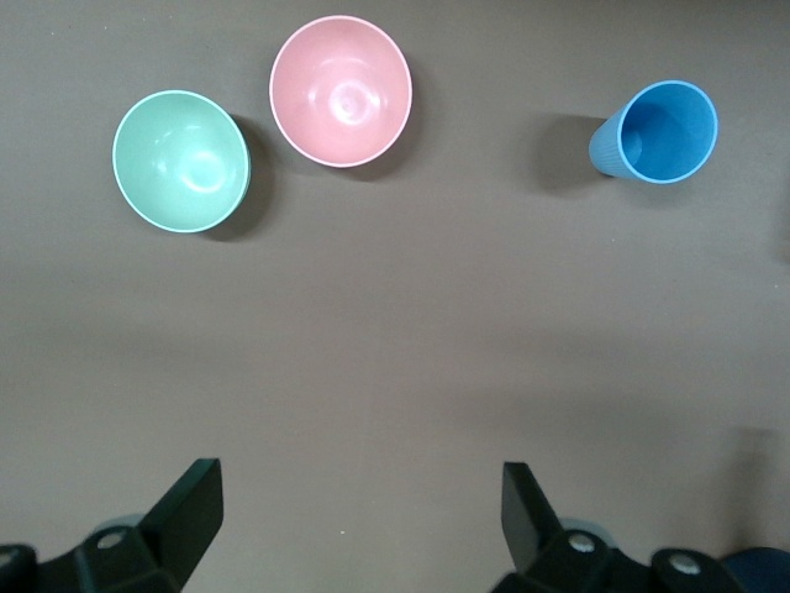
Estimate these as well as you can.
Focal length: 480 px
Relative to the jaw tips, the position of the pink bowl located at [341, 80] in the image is higher.
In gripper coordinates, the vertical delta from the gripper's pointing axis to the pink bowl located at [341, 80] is 24 cm up.
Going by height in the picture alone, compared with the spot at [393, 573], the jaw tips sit higher.
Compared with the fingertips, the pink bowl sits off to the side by 4 cm left.
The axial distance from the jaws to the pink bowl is 35 cm.
